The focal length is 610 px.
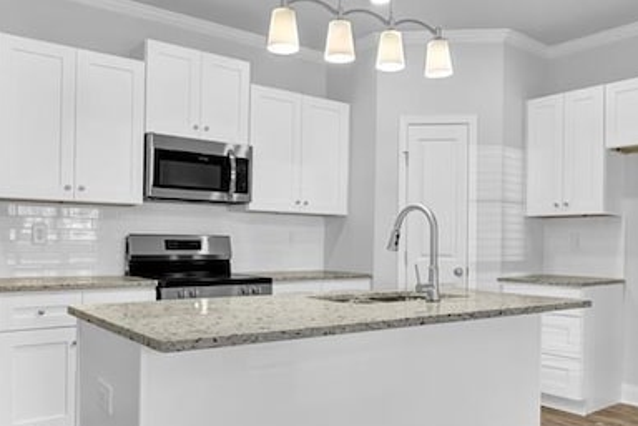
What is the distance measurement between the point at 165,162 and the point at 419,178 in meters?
1.92

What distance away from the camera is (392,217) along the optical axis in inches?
185

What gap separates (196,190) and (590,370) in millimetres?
2915

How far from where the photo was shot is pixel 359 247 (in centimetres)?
483

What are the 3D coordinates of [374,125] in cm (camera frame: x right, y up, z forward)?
(44, 67, 476)

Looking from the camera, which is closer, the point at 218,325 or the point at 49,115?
the point at 218,325

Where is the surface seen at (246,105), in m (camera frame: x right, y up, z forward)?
(-0.50, 0.75, 4.31)

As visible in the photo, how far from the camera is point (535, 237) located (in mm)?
4816

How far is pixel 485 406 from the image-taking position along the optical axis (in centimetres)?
248

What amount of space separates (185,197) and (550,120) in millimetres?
2734

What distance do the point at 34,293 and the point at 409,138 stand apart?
9.35 ft

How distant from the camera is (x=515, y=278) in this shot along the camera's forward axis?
173 inches

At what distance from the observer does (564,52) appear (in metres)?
4.89

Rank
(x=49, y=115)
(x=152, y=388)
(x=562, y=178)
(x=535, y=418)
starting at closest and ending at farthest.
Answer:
(x=152, y=388) → (x=535, y=418) → (x=49, y=115) → (x=562, y=178)

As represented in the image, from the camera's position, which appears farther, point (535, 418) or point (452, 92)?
point (452, 92)

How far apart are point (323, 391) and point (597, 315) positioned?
9.52ft

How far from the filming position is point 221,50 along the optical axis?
15.2 ft

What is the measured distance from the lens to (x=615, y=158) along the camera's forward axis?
4317mm

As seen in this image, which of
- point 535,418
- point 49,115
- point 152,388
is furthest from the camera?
point 49,115

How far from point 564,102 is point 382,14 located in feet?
4.83

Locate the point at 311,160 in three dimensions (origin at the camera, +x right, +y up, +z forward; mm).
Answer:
(-55, 401, 4742)

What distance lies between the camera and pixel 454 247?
15.0 ft

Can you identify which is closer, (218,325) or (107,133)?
(218,325)
